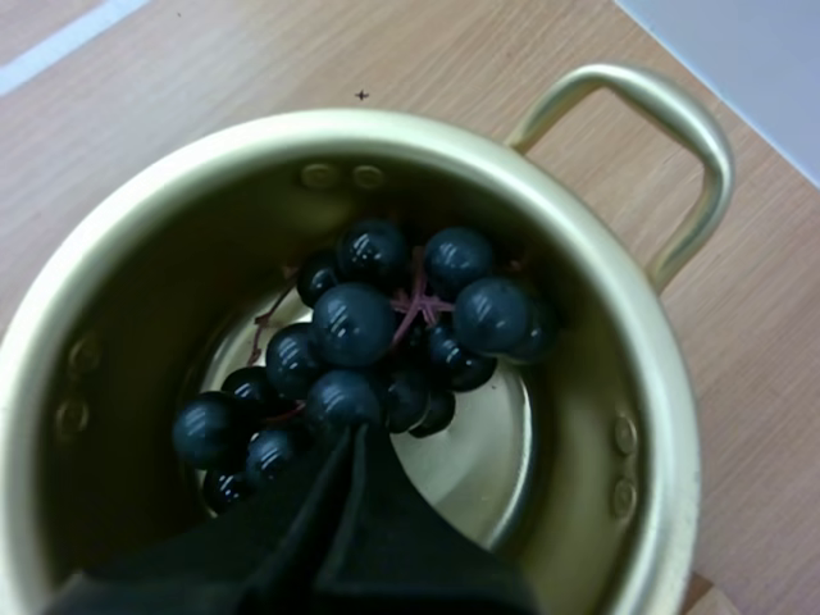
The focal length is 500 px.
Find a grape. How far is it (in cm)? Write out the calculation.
Pixel: (373, 327)
Edges: (311, 324), (396, 324)
Apparent span = 396 - 311 = 85 px
True span ~ 2.1 cm
Depth = focal length * true span / apparent span = 500 * 2.1 / 85 = 12.4 cm
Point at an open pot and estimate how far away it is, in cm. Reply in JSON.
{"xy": [386, 122], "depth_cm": 12.4}
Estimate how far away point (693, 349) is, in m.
0.188
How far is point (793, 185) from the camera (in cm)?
20.2
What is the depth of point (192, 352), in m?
0.168
